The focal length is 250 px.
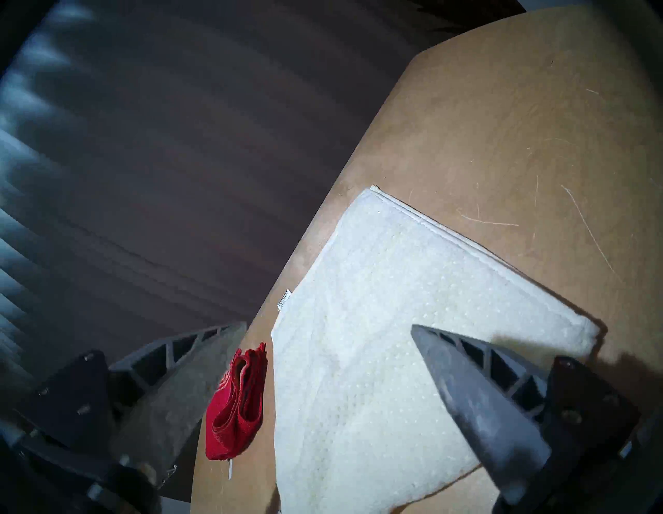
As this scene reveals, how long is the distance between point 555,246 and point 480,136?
0.148m

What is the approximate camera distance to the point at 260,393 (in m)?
0.417

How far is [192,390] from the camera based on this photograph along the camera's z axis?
2.74 inches

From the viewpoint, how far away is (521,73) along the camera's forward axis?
0.666ft

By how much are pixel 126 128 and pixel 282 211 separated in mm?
725

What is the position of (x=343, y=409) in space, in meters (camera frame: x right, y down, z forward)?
(0.013, 0.137, 0.212)

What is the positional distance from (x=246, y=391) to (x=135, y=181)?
3.355 ft

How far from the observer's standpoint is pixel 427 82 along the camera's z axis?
38.0cm

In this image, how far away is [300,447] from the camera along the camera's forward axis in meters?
0.237

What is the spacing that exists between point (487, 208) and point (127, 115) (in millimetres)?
1246

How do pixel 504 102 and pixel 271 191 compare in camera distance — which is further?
pixel 271 191

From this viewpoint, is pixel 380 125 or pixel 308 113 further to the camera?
pixel 308 113

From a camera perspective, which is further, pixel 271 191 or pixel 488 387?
pixel 271 191

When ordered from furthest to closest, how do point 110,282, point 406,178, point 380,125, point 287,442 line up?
point 110,282, point 380,125, point 406,178, point 287,442

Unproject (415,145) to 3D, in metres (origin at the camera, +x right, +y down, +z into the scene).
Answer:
(0.120, -0.150, 0.333)

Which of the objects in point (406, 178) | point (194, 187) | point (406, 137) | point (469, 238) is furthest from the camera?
point (194, 187)

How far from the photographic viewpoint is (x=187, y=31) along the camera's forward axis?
75.4 centimetres

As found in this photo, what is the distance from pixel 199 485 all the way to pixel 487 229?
0.822 m

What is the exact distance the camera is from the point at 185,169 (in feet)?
3.211

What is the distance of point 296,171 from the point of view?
1055 mm

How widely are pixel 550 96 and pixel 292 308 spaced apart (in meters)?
0.427

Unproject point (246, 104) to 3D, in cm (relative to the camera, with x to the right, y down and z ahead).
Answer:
(-31.3, -57.9, 91.2)

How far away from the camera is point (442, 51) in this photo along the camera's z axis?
1.249ft
